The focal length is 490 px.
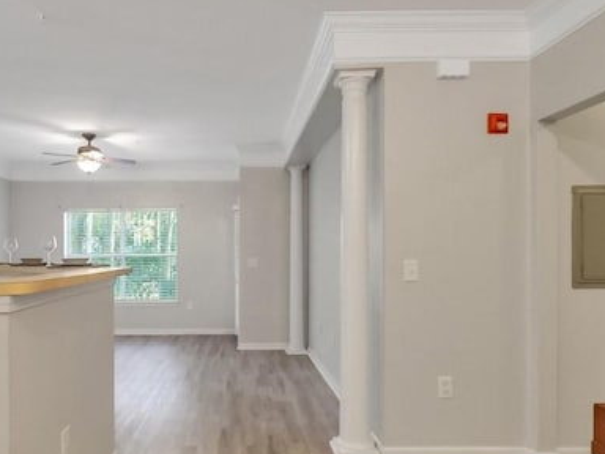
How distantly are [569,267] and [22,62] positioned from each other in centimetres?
397

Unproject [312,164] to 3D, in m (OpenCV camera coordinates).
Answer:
(0.10, -0.77, 6.24)

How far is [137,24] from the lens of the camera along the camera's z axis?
9.82 feet

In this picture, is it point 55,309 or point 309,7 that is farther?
point 309,7

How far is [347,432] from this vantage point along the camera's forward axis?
10.1 ft

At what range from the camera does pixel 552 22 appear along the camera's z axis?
302cm

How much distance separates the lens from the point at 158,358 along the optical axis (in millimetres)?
5827

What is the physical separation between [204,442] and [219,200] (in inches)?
198

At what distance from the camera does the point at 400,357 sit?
10.0 feet

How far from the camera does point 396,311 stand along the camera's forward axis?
121 inches

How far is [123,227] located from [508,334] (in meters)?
6.25

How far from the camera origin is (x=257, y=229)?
22.0 feet

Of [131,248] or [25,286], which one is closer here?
[25,286]

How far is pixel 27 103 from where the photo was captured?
4467 mm

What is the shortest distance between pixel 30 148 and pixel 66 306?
5.35 metres

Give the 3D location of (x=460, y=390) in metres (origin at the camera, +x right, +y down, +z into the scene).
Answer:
(0.96, 1.01, 3.08)

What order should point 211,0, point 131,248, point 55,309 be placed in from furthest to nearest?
point 131,248 > point 211,0 > point 55,309

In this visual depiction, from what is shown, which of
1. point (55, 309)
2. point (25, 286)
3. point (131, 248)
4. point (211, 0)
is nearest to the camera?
point (25, 286)

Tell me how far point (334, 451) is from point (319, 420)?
27.0 inches

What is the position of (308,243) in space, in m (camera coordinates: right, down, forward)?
(0.05, 0.23, 6.55)

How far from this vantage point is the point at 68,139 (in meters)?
5.90

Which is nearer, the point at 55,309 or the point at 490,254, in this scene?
the point at 55,309

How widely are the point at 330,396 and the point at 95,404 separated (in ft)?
8.26
